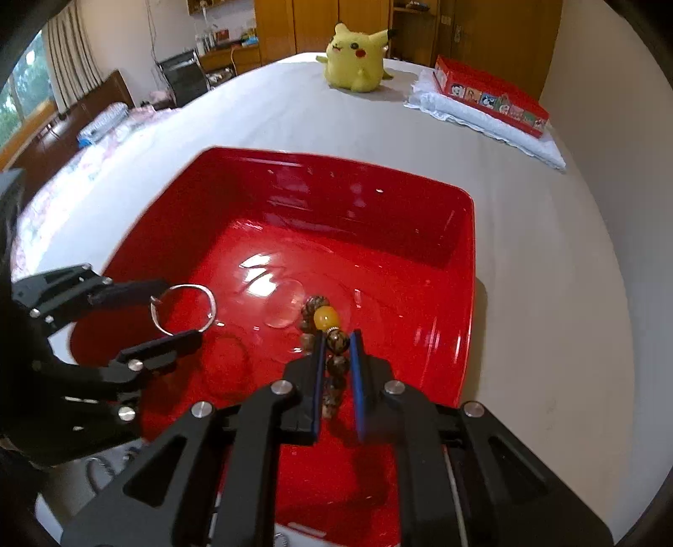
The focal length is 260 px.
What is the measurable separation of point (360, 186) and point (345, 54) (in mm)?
382

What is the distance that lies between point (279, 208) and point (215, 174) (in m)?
0.08

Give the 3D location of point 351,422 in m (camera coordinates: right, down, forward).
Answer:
(0.009, 0.098, 0.153)

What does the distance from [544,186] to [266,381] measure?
0.46m

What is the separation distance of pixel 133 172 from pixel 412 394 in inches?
19.96

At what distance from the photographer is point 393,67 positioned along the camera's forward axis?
59.3 centimetres

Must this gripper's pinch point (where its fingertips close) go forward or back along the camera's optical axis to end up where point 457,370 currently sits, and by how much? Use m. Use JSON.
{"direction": "back", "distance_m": 0.019}

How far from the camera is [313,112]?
378mm

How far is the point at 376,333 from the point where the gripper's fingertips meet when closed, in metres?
0.06

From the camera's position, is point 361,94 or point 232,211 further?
point 361,94

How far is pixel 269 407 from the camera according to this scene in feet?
0.21

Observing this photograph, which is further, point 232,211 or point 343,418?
point 232,211

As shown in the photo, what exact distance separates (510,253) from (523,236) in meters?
0.04

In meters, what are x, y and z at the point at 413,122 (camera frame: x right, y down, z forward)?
(0.128, -0.257, 0.365)

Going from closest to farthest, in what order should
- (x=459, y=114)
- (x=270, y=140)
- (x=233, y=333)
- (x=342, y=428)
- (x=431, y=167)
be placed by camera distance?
(x=342, y=428) → (x=233, y=333) → (x=431, y=167) → (x=270, y=140) → (x=459, y=114)

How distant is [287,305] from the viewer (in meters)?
0.20

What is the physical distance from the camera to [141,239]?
17.0 cm

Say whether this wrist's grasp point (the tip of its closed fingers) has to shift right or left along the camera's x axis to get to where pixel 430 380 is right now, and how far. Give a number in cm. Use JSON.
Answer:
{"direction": "right", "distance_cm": 6.0}

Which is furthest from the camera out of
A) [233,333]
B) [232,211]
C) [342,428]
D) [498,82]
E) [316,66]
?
[316,66]

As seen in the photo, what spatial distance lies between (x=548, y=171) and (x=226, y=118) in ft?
2.00

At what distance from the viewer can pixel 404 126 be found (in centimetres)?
35.4

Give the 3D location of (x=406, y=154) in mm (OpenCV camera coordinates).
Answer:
(92, -161, 308)

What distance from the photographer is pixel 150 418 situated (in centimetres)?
14.4

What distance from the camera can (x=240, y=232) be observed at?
0.783 feet

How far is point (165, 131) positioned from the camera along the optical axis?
1.298 ft

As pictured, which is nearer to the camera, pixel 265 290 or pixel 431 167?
pixel 265 290

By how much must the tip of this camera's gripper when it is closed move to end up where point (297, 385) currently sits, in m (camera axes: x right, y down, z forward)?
(-0.015, 0.000, -0.049)
